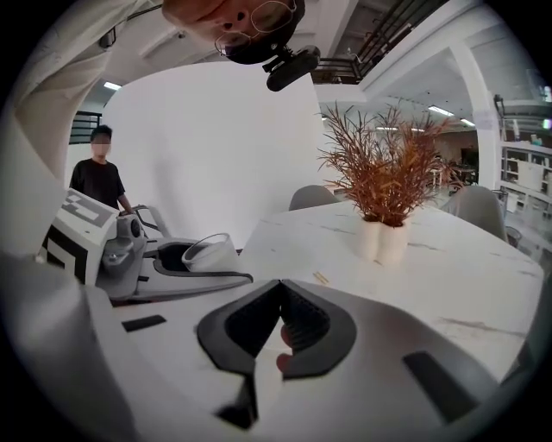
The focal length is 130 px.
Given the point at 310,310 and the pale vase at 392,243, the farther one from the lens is the pale vase at 392,243.
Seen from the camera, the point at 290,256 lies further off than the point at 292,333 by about 8.4 in.
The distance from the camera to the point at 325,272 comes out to 8.8 in.
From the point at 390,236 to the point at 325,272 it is 5.0 in.
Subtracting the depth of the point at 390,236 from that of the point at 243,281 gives -2.4 in.
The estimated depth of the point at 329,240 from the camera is 12.4 in.
